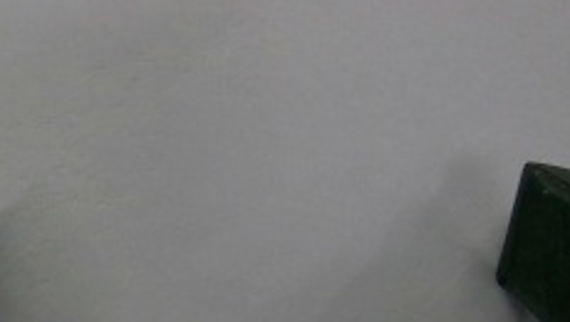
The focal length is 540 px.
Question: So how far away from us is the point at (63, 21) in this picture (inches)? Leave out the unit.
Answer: 4.5

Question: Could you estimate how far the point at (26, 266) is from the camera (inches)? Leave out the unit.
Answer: 3.5

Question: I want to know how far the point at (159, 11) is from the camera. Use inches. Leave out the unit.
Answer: 4.7

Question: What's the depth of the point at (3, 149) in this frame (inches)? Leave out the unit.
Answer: 3.9

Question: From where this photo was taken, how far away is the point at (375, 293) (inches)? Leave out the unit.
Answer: 3.9

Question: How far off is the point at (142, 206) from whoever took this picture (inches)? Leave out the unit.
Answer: 3.9

